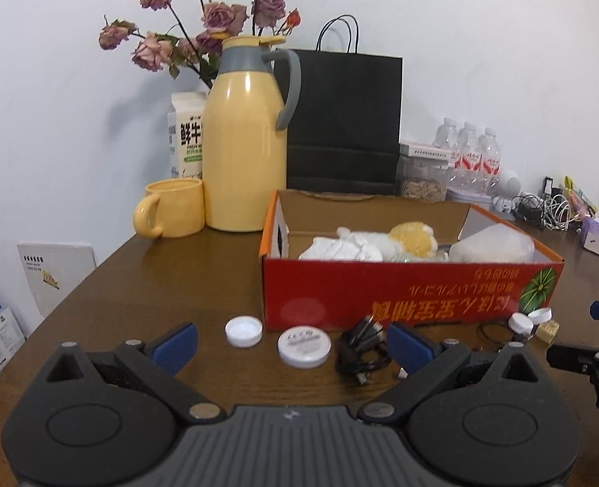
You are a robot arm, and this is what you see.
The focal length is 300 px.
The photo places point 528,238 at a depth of 248 mm.
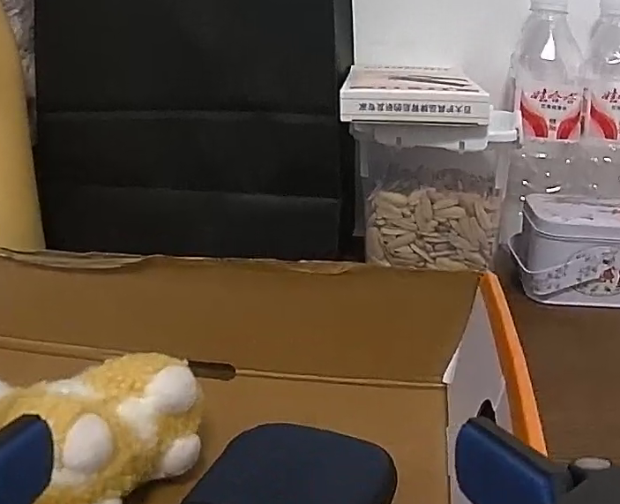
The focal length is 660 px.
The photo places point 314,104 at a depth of 457 mm.
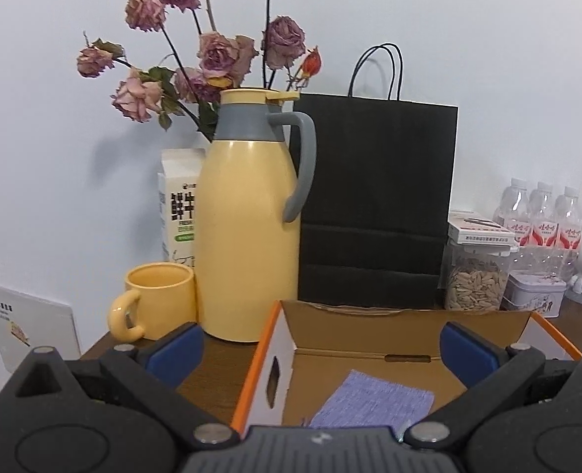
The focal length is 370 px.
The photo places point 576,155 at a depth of 566 mm.
